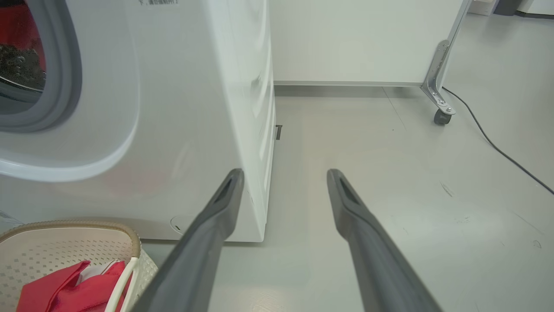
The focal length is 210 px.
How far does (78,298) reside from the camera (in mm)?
289

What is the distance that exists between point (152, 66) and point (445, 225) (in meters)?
0.58

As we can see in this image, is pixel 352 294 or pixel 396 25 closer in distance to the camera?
pixel 352 294

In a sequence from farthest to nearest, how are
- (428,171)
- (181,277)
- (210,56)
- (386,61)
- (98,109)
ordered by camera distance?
(386,61), (428,171), (98,109), (210,56), (181,277)

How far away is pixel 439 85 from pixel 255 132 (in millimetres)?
799

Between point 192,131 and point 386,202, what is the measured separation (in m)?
0.45

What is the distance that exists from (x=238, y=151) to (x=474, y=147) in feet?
2.40

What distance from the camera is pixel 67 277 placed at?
0.991 feet

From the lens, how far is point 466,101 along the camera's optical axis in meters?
0.79

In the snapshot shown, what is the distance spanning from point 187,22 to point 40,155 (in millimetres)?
301

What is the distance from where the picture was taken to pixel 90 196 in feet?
1.04

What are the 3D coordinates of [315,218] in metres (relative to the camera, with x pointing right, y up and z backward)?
(0.088, -0.104, -0.472)

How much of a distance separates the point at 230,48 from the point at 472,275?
533 millimetres

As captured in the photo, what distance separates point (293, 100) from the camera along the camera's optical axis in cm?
84.8

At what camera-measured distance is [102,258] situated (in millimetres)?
380

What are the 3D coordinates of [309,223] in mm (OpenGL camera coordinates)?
(72, -113, -463)

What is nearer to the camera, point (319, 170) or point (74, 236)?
point (74, 236)

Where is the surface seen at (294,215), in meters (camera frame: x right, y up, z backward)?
(0.040, -0.099, -0.479)

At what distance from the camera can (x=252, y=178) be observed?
31.8 centimetres

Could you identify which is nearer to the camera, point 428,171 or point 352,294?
point 352,294

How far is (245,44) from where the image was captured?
0.810 ft

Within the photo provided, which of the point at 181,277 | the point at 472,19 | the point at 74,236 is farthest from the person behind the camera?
the point at 472,19

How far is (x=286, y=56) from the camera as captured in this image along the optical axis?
2.320 feet
